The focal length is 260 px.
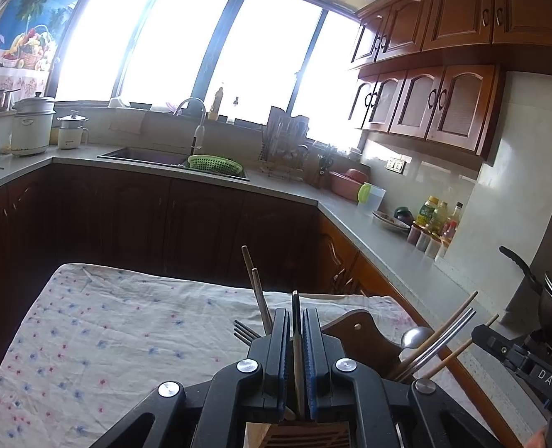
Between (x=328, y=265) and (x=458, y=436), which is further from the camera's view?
(x=328, y=265)

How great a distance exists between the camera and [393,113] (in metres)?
1.26

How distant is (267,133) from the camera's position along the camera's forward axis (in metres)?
1.54

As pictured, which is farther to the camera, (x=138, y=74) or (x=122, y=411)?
(x=138, y=74)

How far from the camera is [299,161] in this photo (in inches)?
64.86

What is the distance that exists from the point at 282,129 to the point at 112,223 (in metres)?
1.11

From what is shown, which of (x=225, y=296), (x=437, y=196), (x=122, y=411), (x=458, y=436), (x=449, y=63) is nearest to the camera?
(x=458, y=436)

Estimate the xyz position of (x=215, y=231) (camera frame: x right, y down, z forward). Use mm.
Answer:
(-302, 33, 1260)

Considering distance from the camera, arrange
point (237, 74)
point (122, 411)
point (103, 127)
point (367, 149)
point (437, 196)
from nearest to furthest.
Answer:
point (122, 411) < point (437, 196) < point (103, 127) < point (237, 74) < point (367, 149)

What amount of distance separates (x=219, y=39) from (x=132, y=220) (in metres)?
1.40

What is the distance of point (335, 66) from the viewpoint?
5.704ft

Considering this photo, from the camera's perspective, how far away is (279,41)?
1584 millimetres

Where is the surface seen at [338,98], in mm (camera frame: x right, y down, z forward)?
(476, -1023, 1851)

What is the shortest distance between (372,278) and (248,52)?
5.699 feet

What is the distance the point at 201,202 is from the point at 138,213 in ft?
1.07

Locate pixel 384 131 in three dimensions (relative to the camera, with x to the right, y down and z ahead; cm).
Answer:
(61.9, -55.8, 133.8)

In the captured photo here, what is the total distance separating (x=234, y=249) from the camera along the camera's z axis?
1315mm

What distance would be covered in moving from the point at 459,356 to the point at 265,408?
0.56 meters

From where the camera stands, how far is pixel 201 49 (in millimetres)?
1491

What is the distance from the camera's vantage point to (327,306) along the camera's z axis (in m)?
0.51

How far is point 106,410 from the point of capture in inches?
7.37

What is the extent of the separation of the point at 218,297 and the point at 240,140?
136.3 cm

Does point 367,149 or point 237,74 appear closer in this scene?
point 237,74
